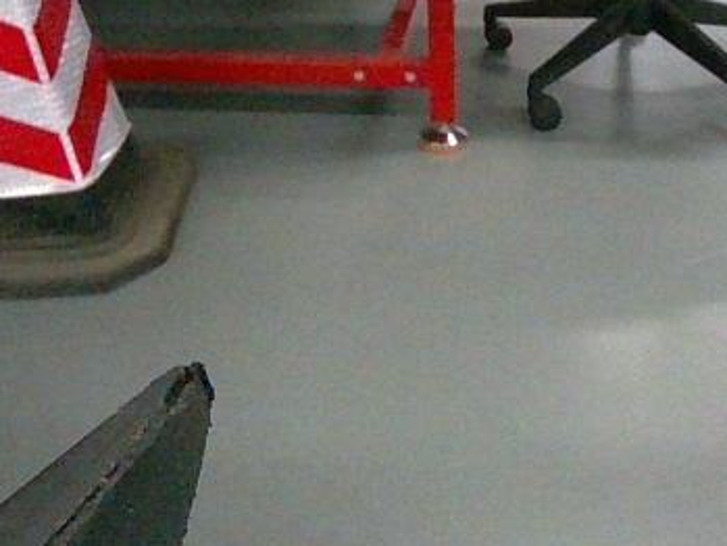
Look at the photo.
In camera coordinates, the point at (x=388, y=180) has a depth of 1.289 meters.
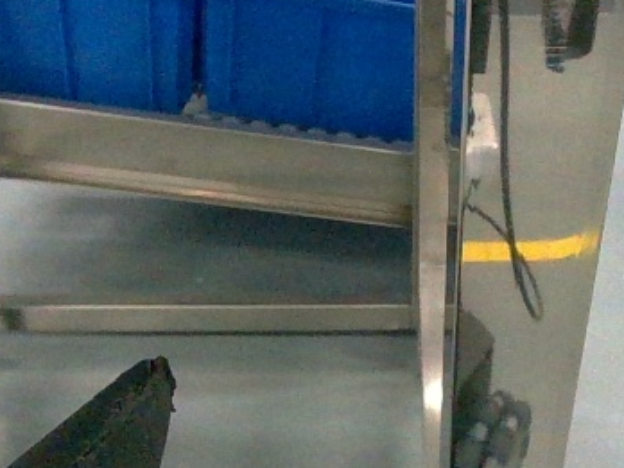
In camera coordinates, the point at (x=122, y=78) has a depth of 0.885 meters.
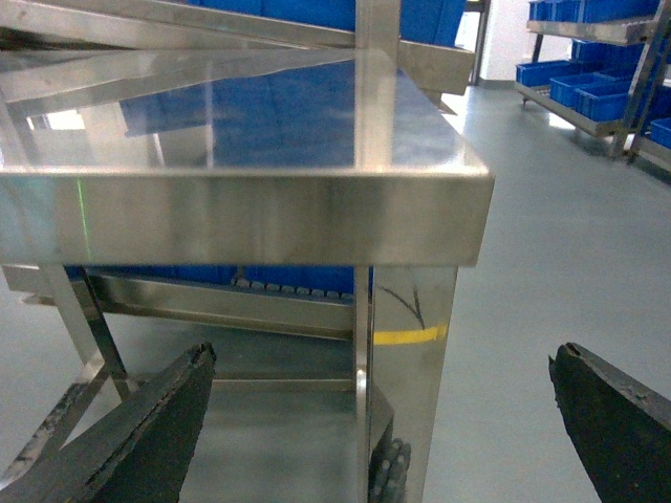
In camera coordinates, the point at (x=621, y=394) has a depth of 0.077 meters.
